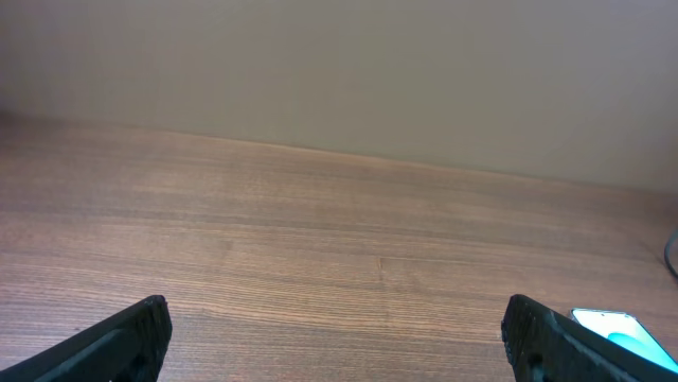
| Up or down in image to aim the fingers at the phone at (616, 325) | down |
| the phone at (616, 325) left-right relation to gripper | right |
